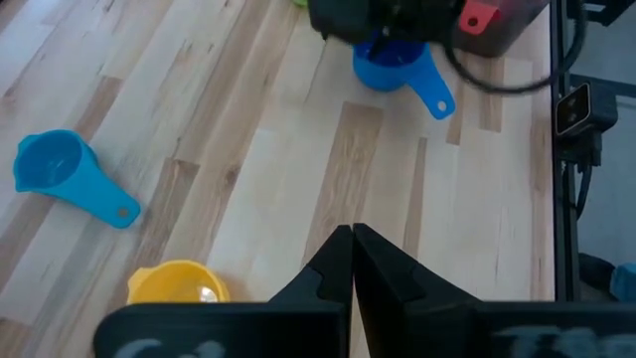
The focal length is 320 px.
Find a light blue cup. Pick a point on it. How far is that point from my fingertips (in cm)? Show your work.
Where the fingertips would meet: pixel (351, 239), depth ~ 11.0 cm
Light blue cup: pixel (58, 172), depth ~ 33.8 cm
Ahead = object depth - fingertip depth = 33.8 - 11.0 = 22.8 cm
Right of the fingertips ~ -28.9 cm
Down from the fingertips ~ -3.0 cm
Distance = sqrt(ahead**2 + right**2 + down**2) = sqrt(22.8**2 + (-28.9)**2 + (-3.0)**2) = 36.9 cm
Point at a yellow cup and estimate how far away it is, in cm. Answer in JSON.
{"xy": [180, 281], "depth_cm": 28.4}
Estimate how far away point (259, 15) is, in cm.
42.4
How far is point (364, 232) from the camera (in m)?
0.098
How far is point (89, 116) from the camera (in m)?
0.369
